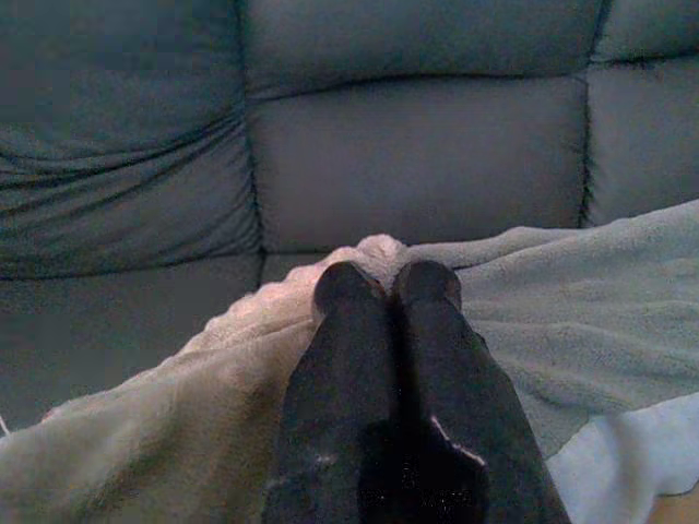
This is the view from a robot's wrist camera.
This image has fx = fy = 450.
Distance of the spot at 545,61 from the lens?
69.1 cm
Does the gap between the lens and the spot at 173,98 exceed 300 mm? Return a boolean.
true
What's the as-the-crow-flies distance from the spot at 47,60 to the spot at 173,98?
14.9 cm
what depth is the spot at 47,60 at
55.9 cm
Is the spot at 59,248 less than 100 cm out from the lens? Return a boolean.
true
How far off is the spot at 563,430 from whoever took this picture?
9.2 cm
